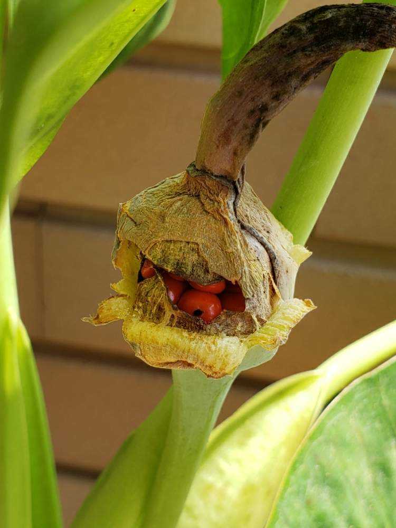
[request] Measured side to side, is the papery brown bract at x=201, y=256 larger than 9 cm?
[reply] Nope
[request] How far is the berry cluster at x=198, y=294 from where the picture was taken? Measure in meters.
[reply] Looks like 0.207 m.
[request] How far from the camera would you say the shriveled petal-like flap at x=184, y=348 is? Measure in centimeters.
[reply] It's 20.3 cm away.
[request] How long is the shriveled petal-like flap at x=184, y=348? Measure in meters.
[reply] I'd guess 0.028 m.
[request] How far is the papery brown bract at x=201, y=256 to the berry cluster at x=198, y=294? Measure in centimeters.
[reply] Roughly 1.1 cm in a straight line.
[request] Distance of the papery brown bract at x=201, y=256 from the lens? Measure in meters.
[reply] Somewhere near 0.202 m.
